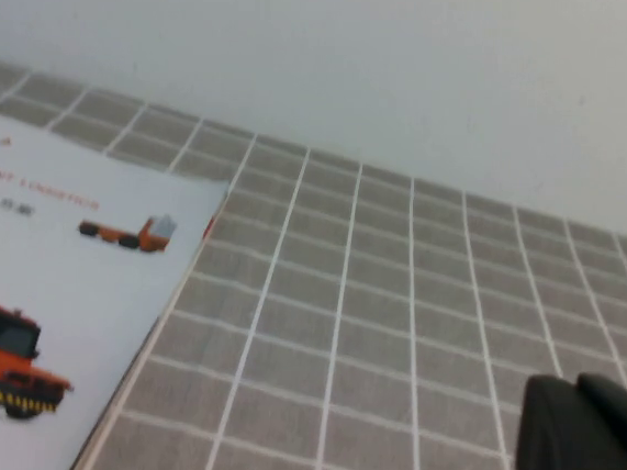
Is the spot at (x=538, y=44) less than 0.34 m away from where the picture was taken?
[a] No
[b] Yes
[a]
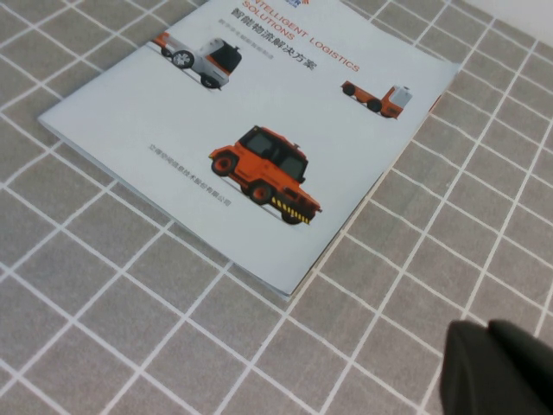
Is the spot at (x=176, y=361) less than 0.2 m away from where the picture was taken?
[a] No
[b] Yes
[a]
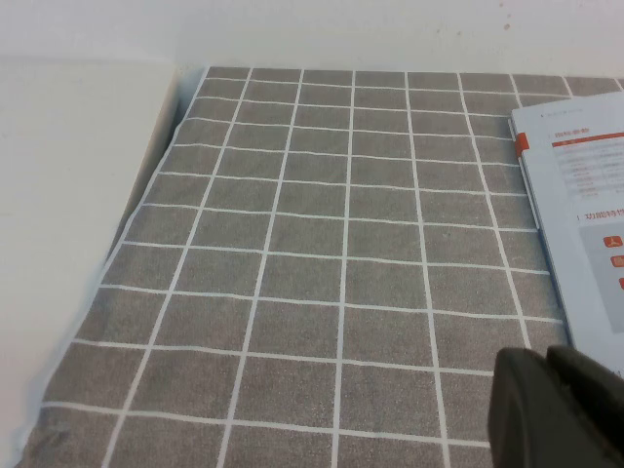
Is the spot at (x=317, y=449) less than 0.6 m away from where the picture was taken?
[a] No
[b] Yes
[b]
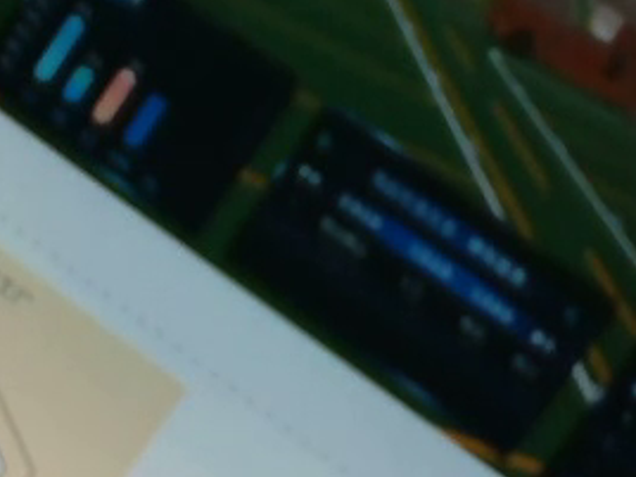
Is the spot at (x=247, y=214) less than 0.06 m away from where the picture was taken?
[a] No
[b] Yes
[a]
